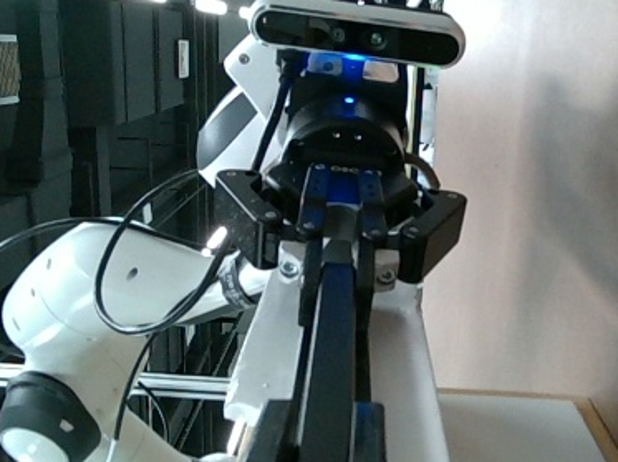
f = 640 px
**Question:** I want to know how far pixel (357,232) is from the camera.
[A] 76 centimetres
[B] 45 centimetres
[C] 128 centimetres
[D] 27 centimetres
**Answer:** D

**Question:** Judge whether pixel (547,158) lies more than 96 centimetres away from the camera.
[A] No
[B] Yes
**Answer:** A

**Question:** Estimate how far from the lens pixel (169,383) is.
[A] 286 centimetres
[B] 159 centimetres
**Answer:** B

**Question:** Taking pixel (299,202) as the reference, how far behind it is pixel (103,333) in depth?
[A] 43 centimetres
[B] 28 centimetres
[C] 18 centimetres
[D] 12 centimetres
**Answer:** B

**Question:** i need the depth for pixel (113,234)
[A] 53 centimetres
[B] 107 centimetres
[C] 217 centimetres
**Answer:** A

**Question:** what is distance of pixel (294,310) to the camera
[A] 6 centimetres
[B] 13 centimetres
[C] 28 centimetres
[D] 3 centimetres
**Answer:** C

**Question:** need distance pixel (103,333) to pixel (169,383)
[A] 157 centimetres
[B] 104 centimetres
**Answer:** B

